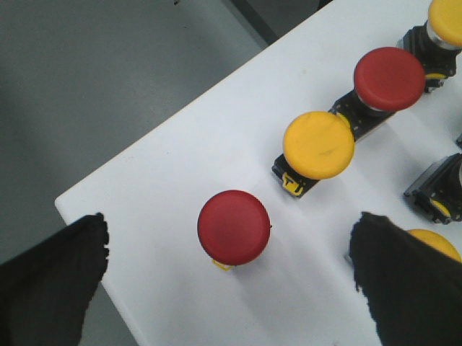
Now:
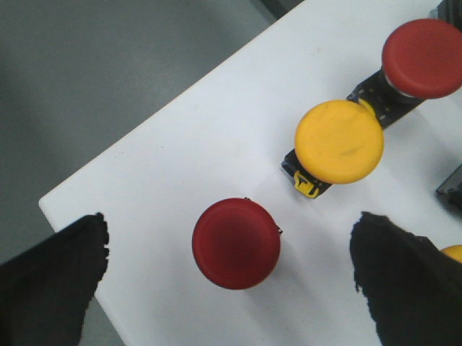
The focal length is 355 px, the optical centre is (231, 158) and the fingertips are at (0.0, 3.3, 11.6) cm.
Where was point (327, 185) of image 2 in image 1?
[310, 183]
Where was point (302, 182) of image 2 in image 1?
[289, 181]
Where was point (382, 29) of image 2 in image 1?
[357, 55]
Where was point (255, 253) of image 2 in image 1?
[250, 234]
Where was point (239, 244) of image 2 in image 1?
[237, 227]
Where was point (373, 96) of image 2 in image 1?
[348, 110]
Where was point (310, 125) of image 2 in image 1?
[295, 131]
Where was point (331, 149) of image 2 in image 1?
[312, 150]
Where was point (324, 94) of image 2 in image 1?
[308, 110]
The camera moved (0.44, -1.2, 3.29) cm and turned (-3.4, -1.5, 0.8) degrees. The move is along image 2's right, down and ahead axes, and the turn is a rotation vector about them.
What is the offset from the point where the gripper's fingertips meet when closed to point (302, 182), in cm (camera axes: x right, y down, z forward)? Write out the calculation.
In image 1: (289, 181)
Lens distortion: small
Corrected for the turn = (289, 181) rotated by (3.4, 1.5, -0.8) degrees = (299, 159)
Parallax in y = 159 - 182 = -23 px
Pixels from centre = 159 - 158 = 1 px
Depth = (focal length * move down - pixels from centre * move ahead) / parallax = (355 * (-1.2) - 1 * 3.29) / (-23) = (-426 - 3.29) / (-23) = -429.29 / (-23) = 18.7 cm
Right of the camera = (x - centre x) * depth / focal length = (302 - 231) * 18.7 / 355 = 3.7 cm
Down from the camera = (y - centre y) * depth / focal length = (182 - 158) * 18.7 / 355 = 1.3 cm
From the fingertips = (right, down, depth) - fingertips = (3.7, 1.3, 18.7) - (0.0, 3.3, 11.6) = (3.7, -2.0, 7.1) cm
Would closing now pinch that exact spot? no
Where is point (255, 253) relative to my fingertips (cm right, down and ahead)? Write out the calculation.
In image 1: (250, 234)
Lens distortion: small
Corrected for the turn = (250, 234) rotated by (3.4, 1.5, -0.8) degrees = (260, 212)
Parallax in y = 212 - 253 = -41 px
Pixels from centre = 212 - 158 = 54 px
Depth = (focal length * move down - pixels from centre * move ahead) / parallax = (355 * (-1.2) - 54 * 3.29) / (-41) = (-426 - 177.66) / (-41) = -603.66 / (-41) = 14.7 cm
Right of the camera = (x - centre x) * depth / focal length = (255 - 231) * 14.7 / 355 = 1.0 cm
Down from the camera = (y - centre y) * depth / focal length = (253 - 158) * 14.7 / 355 = 3.9 cm
From the fingertips = (right, down, depth) - fingertips = (1.0, 3.9, 14.7) - (0.0, 3.3, 11.6) = (1.0, 0.6, 3.1) cm
Would closing now pinch that exact spot? no
